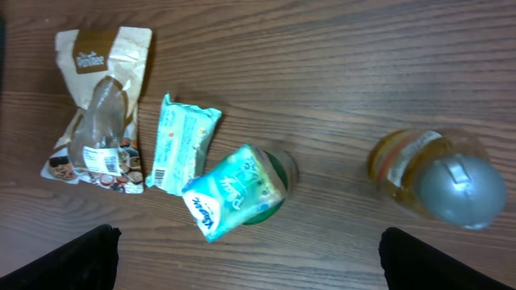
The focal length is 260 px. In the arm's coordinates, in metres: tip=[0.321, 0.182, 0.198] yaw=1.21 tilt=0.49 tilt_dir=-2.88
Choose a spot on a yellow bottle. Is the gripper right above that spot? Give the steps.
Yellow bottle: pixel (432, 171)
Where the gripper would land: (310, 168)
Error right in the picture: about 0.069 m
Error up in the picture: about 0.022 m
Picture right, in the arm's axes = (cos(yaw), sin(yaw)) = (cos(1.21), sin(1.21)) = (0.353, 0.936)
Picture up, in the arm's axes = (-sin(yaw), cos(yaw)) = (-0.936, 0.353)
Move = error right * picture right + error up * picture up = 0.069 * (0.353, 0.936) + 0.022 * (-0.936, 0.353) = (0.004, 0.072) m
Goal = tip + move = (0.321, 0.182) + (0.004, 0.072) = (0.325, 0.254) m
Length of the move = sqrt(0.004^2 + 0.072^2) = 0.072 m
Lined up (within 0.02 m)? 0.072 >= 0.02, so no
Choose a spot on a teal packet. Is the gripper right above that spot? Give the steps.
Teal packet: pixel (187, 125)
Where the gripper would land: (310, 168)
Error right in the picture: about -0.141 m
Error up in the picture: about 0.047 m
Picture right, in the arm's axes = (cos(yaw), sin(yaw)) = (cos(1.21), sin(1.21)) = (0.353, 0.936)
Picture up, in the arm's axes = (-sin(yaw), cos(yaw)) = (-0.936, 0.353)
Move = error right * picture right + error up * picture up = -0.141 * (0.353, 0.936) + 0.047 * (-0.936, 0.353) = (-0.094, -0.115) m
Goal = tip + move = (0.321, 0.182) + (-0.094, -0.115) = (0.227, 0.067) m
Length of the move = sqrt((-0.094)^2 + (-0.115)^2) = 0.149 m
Lined up (within 0.02 m)? 0.149 >= 0.02, so no
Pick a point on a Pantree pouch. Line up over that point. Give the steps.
Pantree pouch: pixel (93, 158)
Where the gripper would land: (310, 168)
Error right in the picture: about -0.272 m
Error up in the picture: about 0.005 m
Picture right, in the arm's axes = (cos(yaw), sin(yaw)) = (cos(1.21), sin(1.21)) = (0.353, 0.936)
Picture up, in the arm's axes = (-sin(yaw), cos(yaw)) = (-0.936, 0.353)
Move = error right * picture right + error up * picture up = -0.272 * (0.353, 0.936) + 0.005 * (-0.936, 0.353) = (-0.101, -0.253) m
Goal = tip + move = (0.321, 0.182) + (-0.101, -0.253) = (0.220, -0.071) m
Length of the move = sqrt((-0.101)^2 + (-0.253)^2) = 0.272 m
Lined up to begin with (within 0.02 m)? 0.272 >= 0.02, so no
